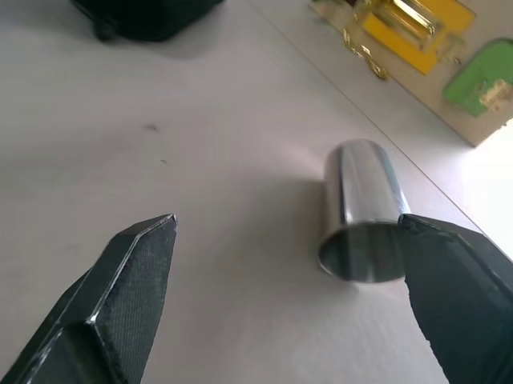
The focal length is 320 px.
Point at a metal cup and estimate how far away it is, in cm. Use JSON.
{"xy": [365, 202], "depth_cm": 17.8}
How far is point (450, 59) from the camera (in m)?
0.332
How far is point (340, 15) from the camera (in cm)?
39.4
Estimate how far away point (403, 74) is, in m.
0.369
